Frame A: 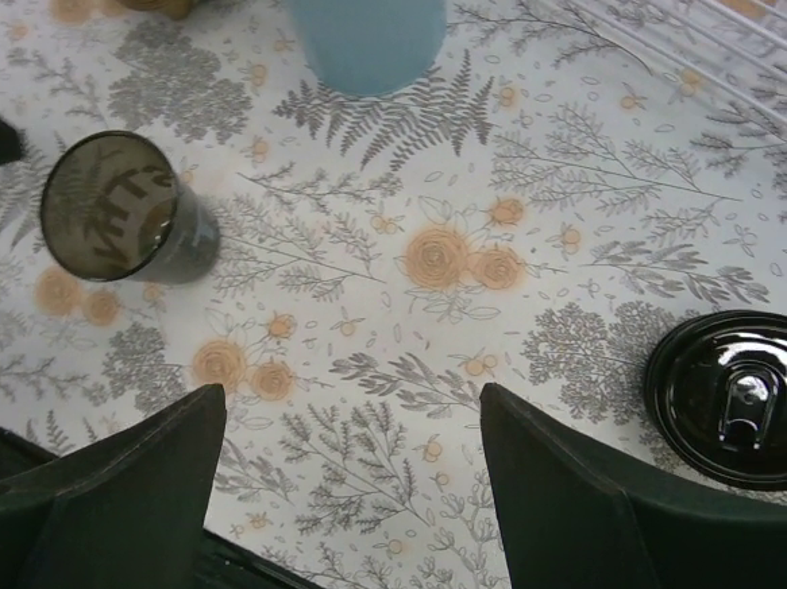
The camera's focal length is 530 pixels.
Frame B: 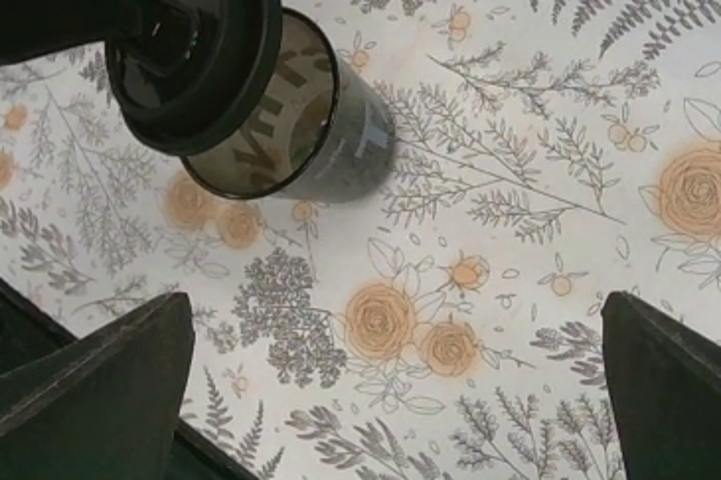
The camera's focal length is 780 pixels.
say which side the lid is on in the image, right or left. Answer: left
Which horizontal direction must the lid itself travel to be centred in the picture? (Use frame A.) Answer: left
